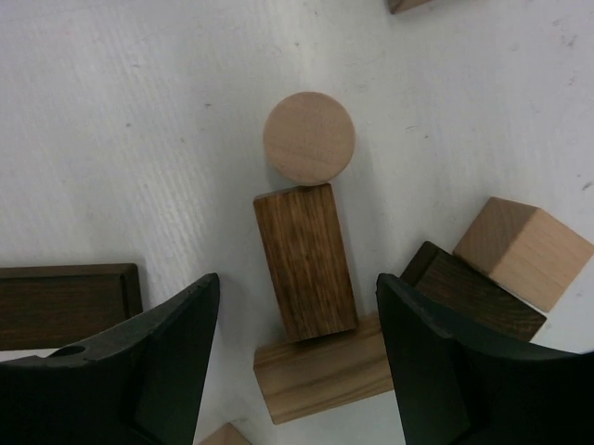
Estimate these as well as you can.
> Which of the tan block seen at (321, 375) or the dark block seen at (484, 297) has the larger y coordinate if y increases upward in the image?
The dark block
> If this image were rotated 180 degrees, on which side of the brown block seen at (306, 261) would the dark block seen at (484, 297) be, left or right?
Left
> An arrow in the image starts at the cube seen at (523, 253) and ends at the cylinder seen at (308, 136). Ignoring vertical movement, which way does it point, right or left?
Left
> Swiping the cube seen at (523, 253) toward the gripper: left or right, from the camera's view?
Left
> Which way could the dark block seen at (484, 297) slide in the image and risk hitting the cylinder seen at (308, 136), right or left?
Left
